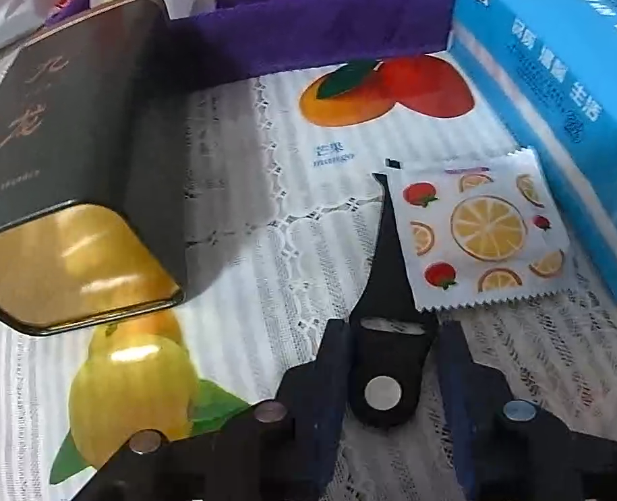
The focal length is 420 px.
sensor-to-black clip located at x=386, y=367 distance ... 118 millimetres
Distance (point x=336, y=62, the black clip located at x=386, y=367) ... 154 millimetres
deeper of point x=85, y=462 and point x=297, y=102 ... Point x=297, y=102
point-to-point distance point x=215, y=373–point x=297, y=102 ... 125 millimetres
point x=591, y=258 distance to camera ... 127 millimetres
